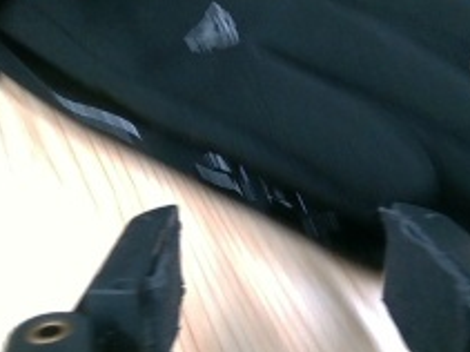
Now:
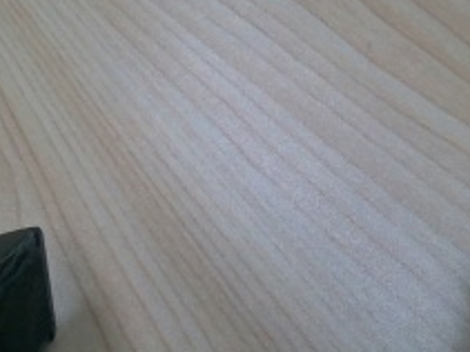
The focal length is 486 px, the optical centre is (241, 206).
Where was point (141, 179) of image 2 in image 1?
[258, 297]
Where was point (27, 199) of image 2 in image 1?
hidden
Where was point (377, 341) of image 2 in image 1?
out of view
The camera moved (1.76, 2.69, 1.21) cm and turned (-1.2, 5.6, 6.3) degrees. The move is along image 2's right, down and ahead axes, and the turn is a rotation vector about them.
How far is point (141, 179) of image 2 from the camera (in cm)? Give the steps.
In image 1: (258, 297)
Lens distortion: small
Corrected for the turn = (258, 297) rotated by (1.2, -5.6, -6.3) degrees = (220, 287)
Parallax in y = 287 - 179 = 108 px
Pixels from centre = 287 - 206 = 81 px
Depth = (focal length * move down - pixels from centre * move ahead) / parallax = (486 * 2.69 - 81 * 1.21) / 108 = (1307.34 - 98.01) / 108 = 1209.33 / 108 = 11.2 cm
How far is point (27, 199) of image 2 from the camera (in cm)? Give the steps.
In image 1: hidden, so can't triangulate
Depth by eye: about 10.9 cm
